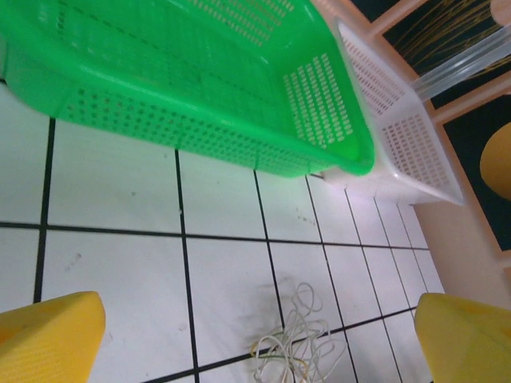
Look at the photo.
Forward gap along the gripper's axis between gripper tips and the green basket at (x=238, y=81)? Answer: Still 13.7 in.
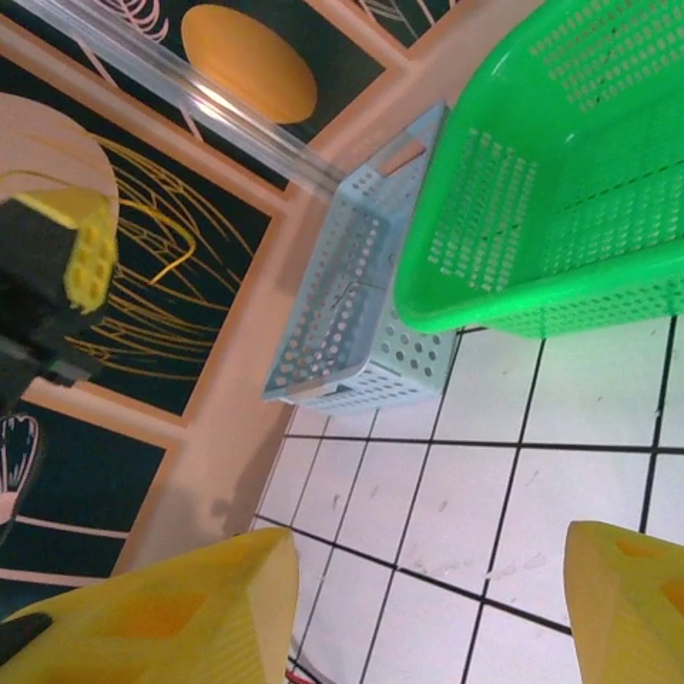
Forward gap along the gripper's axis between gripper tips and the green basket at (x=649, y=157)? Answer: Still 13.5 in.
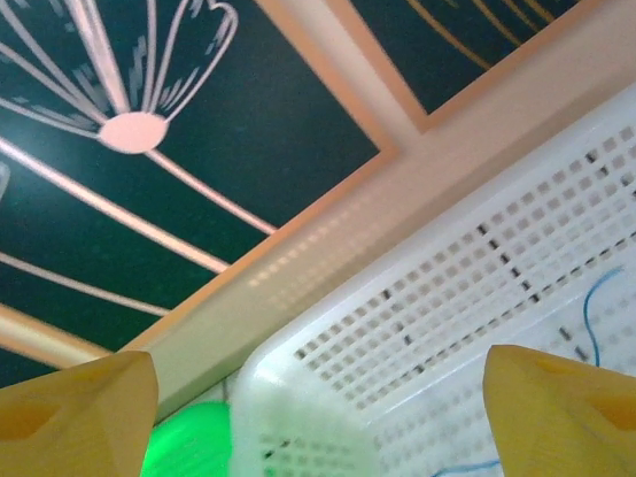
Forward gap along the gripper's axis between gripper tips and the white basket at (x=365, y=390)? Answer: Still 6.6 in.
